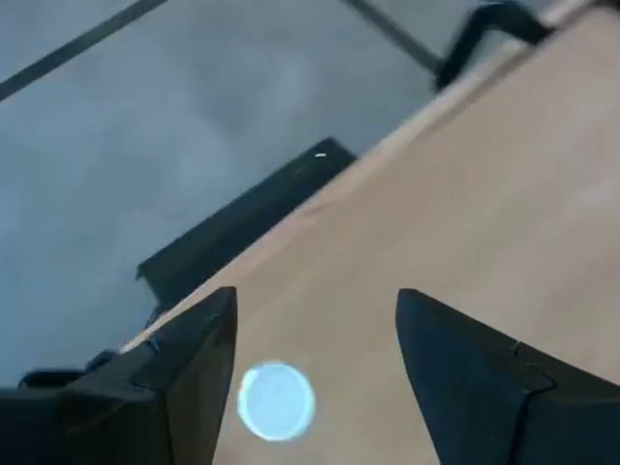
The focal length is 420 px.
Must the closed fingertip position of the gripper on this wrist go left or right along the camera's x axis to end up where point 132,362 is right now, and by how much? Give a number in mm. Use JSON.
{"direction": "left", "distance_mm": 32}

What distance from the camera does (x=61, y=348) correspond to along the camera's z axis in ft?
3.346

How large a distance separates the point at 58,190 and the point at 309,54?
88.6 cm

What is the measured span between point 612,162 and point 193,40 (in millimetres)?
1403

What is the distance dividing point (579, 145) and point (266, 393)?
24.1 centimetres

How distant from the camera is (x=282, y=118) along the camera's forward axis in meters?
1.289

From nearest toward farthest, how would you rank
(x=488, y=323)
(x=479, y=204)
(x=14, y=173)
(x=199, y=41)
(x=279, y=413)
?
(x=279, y=413) → (x=488, y=323) → (x=479, y=204) → (x=14, y=173) → (x=199, y=41)

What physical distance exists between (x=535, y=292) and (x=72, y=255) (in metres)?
1.166

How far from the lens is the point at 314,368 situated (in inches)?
8.39

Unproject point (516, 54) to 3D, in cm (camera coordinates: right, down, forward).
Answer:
(14.2, -12.3, 29.6)

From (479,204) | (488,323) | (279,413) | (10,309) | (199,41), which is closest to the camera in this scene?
(279,413)

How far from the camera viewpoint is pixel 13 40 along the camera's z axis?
4.497ft

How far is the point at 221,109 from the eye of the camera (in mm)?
1291

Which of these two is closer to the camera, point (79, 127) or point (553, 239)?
point (553, 239)

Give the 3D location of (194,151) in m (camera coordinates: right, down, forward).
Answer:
(-0.347, -0.241, 1.235)

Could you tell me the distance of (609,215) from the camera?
0.250 meters

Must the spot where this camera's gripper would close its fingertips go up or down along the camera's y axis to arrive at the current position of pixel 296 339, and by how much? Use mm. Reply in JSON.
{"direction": "down", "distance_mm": 36}

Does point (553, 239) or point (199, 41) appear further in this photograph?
point (199, 41)

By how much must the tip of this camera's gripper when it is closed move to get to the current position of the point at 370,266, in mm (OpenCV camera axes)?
(29, -1, 122)

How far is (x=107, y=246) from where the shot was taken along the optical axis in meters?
1.120

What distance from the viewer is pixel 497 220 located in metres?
0.245

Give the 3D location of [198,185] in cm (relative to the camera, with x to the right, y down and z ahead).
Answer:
(-32.5, -13.6, 119.7)

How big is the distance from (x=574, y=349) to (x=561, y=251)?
5.3 centimetres

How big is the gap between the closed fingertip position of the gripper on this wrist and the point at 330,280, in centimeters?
11.9

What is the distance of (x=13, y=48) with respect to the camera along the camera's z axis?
4.463ft

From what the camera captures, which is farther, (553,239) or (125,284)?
(125,284)

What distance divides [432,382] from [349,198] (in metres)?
0.166
